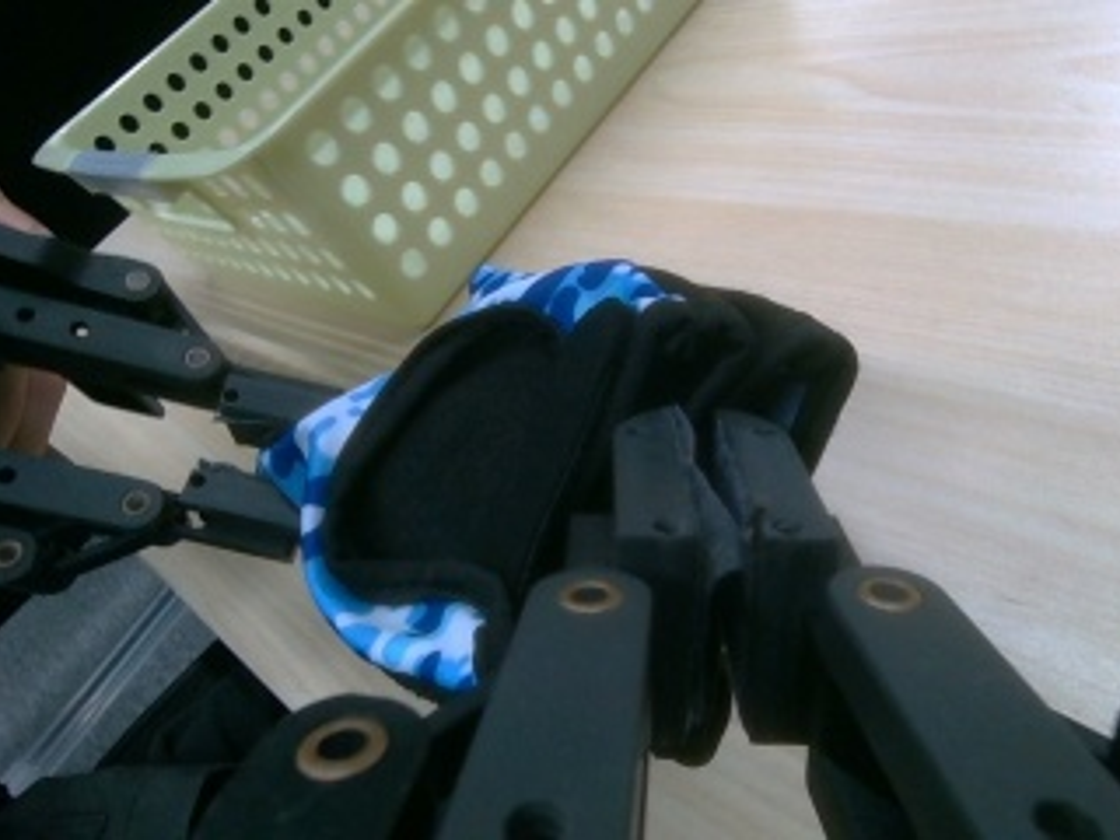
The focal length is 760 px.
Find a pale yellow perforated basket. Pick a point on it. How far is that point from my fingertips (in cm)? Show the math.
Where the fingertips would meet: at (681, 464), depth: about 11.2 cm
Pale yellow perforated basket: at (337, 134), depth: about 22.1 cm
Forward = object depth - fingertip depth = 22.1 - 11.2 = 10.9 cm
Right of the fingertips: about -9.1 cm
Down from the fingertips: about -9.0 cm
Total distance = sqrt(forward^2 + right^2 + down^2) = sqrt(10.9^2 + (-9.1)^2 + (-9.0)^2) = 16.8 cm
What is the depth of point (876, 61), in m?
0.253
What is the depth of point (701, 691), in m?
0.079
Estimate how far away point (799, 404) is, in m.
0.105
